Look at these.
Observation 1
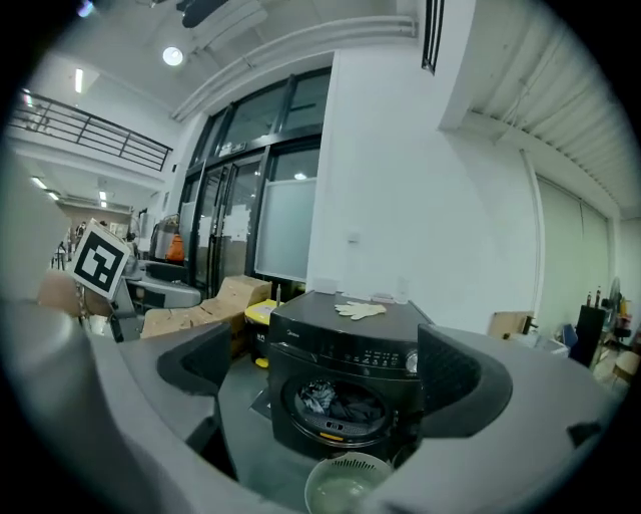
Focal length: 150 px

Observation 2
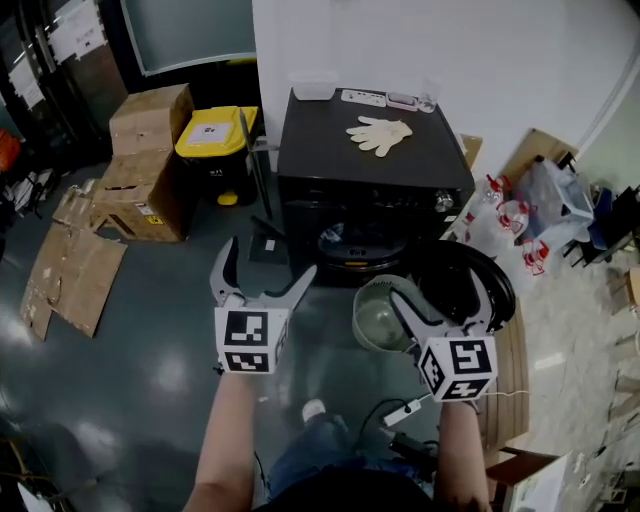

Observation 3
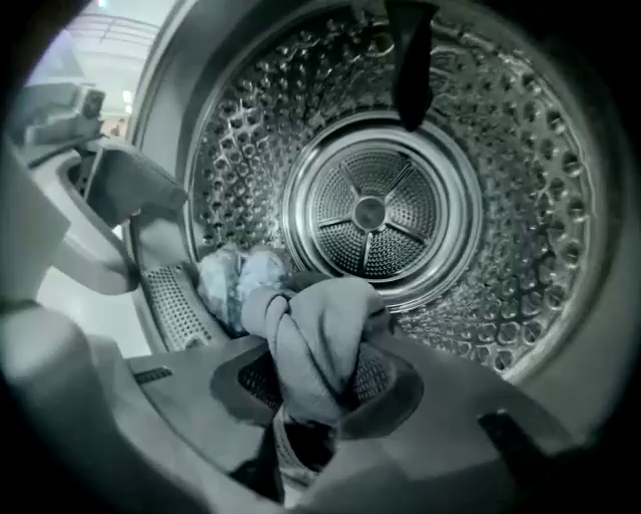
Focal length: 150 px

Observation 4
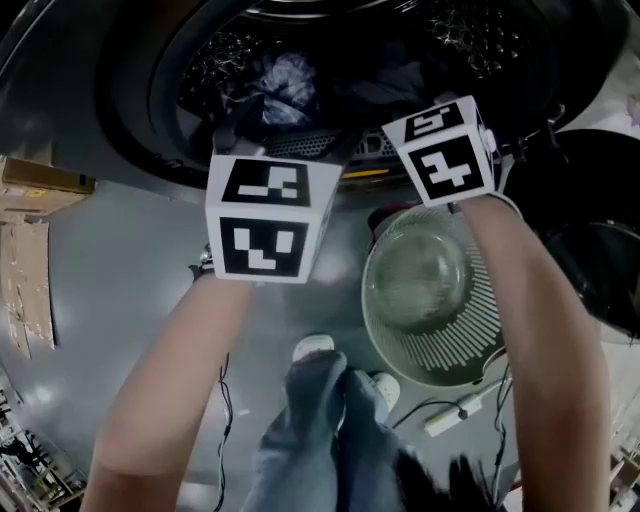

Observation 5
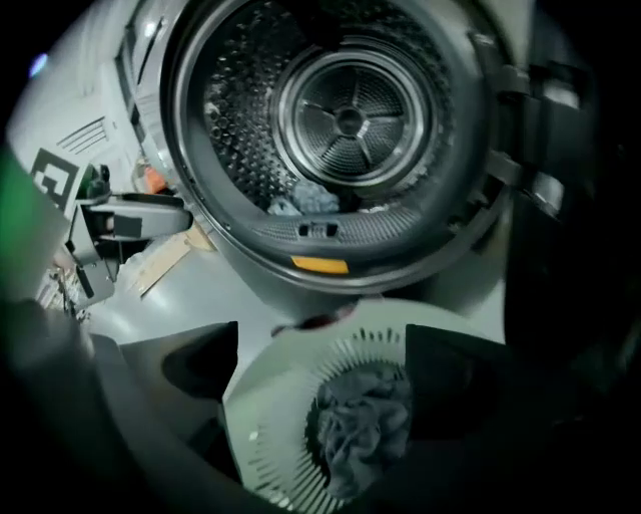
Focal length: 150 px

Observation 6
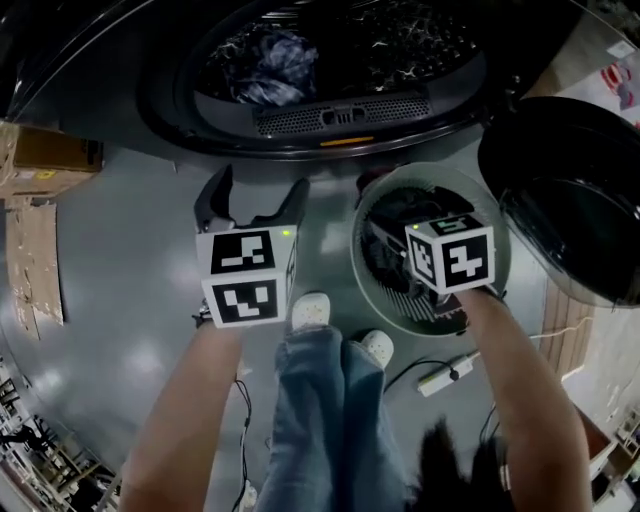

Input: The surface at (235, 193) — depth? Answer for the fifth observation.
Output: It's roughly 29.5 cm from the lens.
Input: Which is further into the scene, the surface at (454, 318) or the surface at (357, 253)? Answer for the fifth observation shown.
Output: Farther: the surface at (357, 253)
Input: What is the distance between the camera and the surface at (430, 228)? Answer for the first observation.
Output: Close to 102.2 cm.
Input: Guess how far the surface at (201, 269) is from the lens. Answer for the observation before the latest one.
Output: 85.1 cm or so.
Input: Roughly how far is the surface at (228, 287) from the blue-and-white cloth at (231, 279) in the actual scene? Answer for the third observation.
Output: Approximately 1.8 cm.
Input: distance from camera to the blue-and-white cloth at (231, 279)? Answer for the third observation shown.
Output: Roughly 22.2 cm.
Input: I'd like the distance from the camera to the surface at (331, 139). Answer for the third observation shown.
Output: About 39.8 cm.
